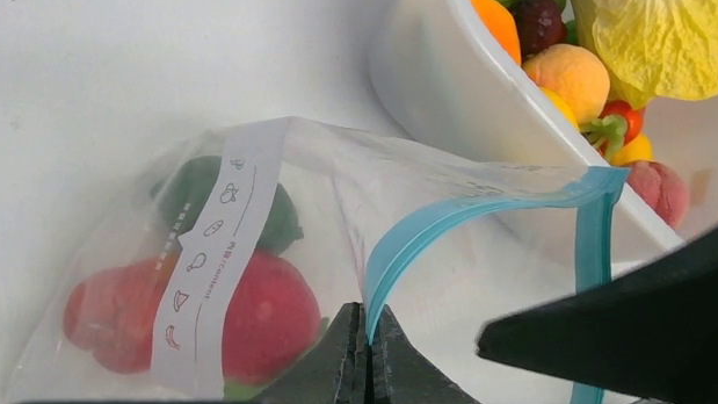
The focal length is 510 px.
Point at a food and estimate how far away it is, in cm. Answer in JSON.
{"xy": [565, 69], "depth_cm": 40.2}
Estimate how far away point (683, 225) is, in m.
0.412
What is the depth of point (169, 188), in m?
0.319
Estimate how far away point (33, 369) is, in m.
0.283
